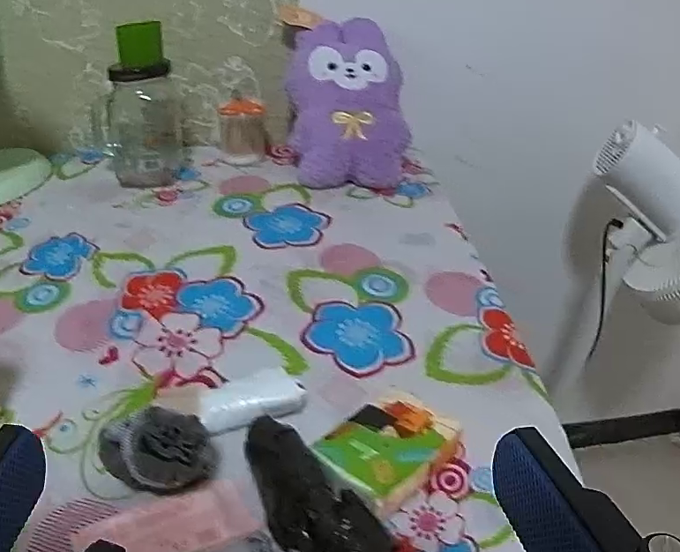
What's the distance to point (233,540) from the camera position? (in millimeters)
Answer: 244 mm
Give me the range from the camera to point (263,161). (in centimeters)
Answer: 67 cm
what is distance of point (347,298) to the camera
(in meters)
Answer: 0.43 m
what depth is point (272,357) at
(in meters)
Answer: 0.37 m
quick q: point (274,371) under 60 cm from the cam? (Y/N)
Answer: Y
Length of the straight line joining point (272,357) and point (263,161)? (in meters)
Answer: 0.37 m
